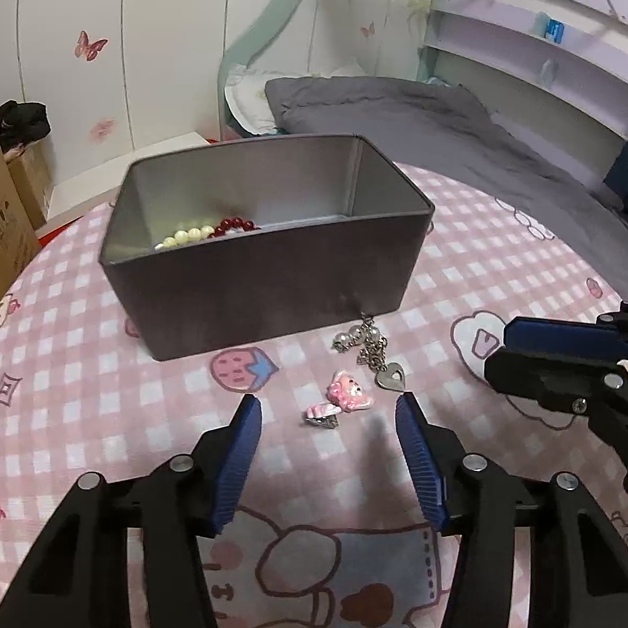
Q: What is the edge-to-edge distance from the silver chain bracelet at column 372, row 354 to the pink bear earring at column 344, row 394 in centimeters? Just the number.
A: 1
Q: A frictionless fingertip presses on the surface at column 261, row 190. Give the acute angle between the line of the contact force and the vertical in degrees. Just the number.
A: 89
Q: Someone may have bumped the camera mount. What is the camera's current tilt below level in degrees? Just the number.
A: 51
